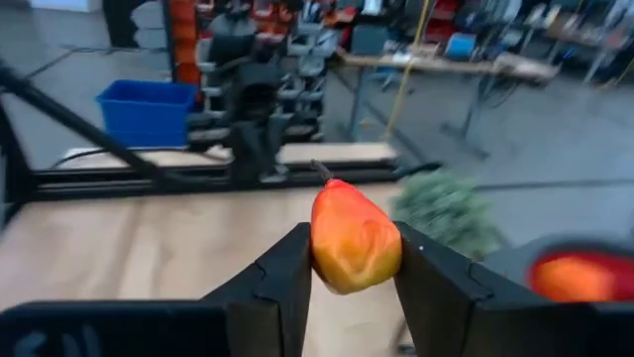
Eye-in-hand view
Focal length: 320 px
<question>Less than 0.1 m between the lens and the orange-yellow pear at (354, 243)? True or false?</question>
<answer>true</answer>
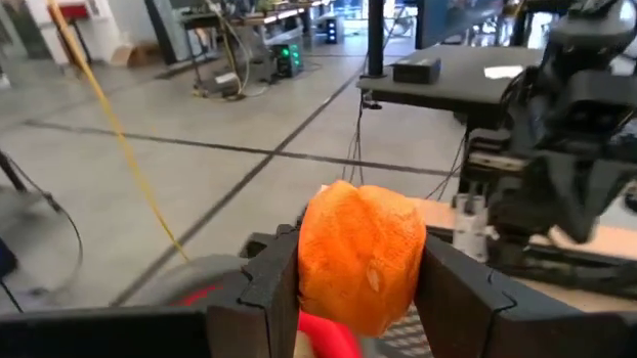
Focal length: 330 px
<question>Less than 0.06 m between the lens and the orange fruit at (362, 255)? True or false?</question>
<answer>false</answer>
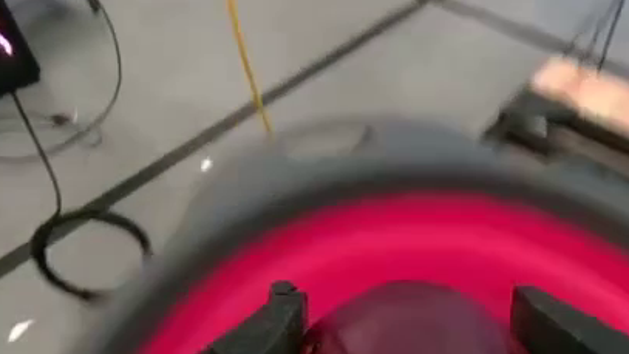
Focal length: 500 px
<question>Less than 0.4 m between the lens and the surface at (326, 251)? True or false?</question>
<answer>true</answer>
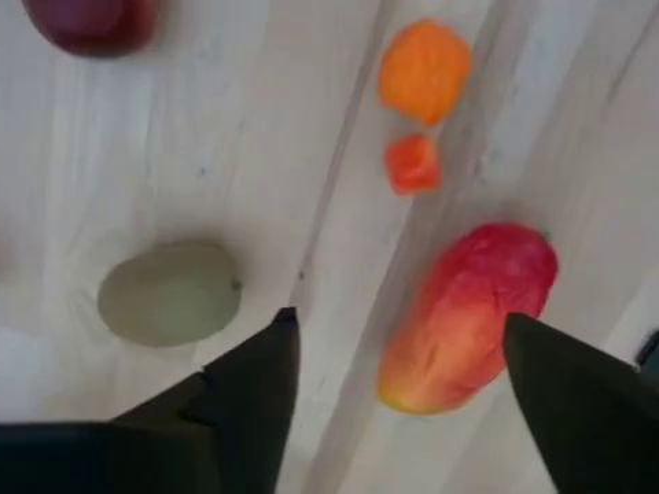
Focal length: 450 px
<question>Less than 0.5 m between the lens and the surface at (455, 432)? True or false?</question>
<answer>true</answer>
